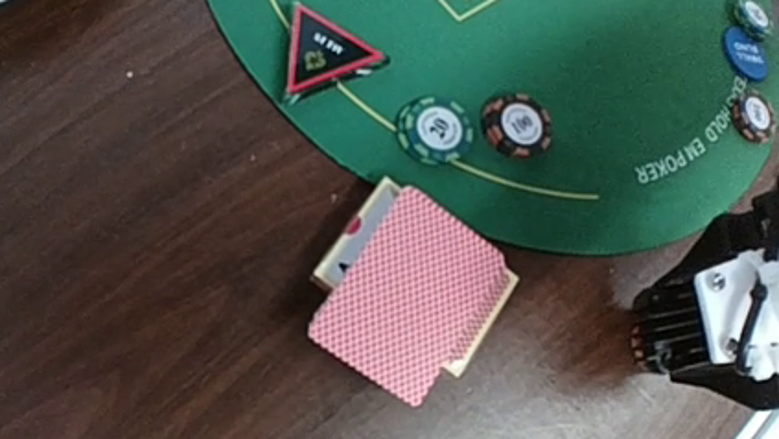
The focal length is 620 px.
<question>Hey, the place where the green chip located at (x=435, y=130) is: how would the blue button located at (x=746, y=54) have to move to get there, in the camera's left/right, up/down and forward/back?
A) right: 10.5 inches / up: 4.0 inches / back: 2.8 inches
B) left: 10.5 inches / down: 4.0 inches / back: 2.8 inches
C) left: 10.5 inches / up: 4.0 inches / back: 2.8 inches
D) right: 10.5 inches / down: 4.0 inches / back: 2.8 inches</question>
<answer>B</answer>
<question>The green chip narrower than 3 inches?
A) Yes
B) No</question>
<answer>A</answer>
